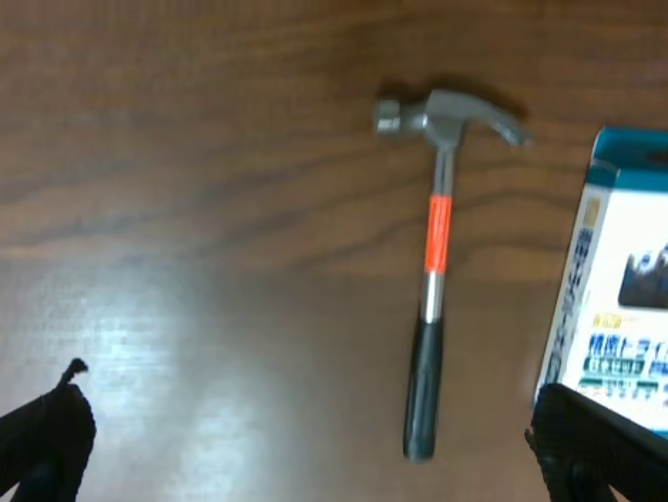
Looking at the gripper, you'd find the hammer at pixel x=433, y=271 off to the right in this shot.
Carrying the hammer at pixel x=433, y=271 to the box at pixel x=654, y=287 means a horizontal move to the right in the frame.
